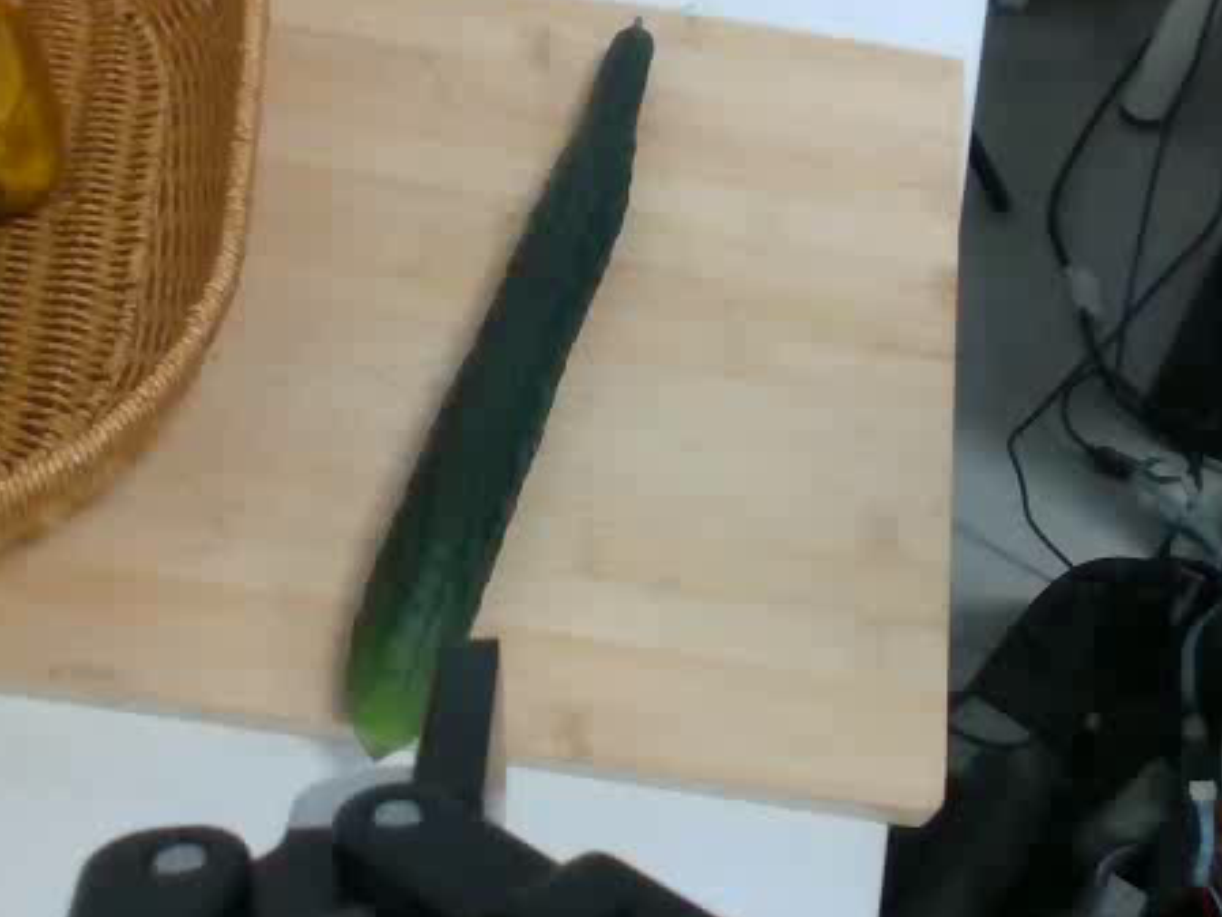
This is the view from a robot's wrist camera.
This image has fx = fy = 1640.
> For this image, determine the depth of the wicker basket. Report lengths in centimetres.
54.7 centimetres.
> open gripper how much for the long dark green cucumber in centimetres?
3.8 centimetres.
